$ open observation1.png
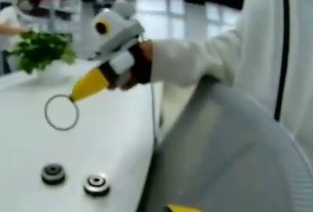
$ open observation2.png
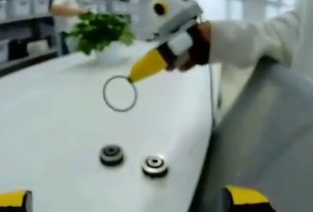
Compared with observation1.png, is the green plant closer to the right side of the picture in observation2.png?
Yes.
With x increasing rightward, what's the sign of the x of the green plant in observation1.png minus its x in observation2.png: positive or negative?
Negative.
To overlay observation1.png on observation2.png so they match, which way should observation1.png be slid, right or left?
Right.
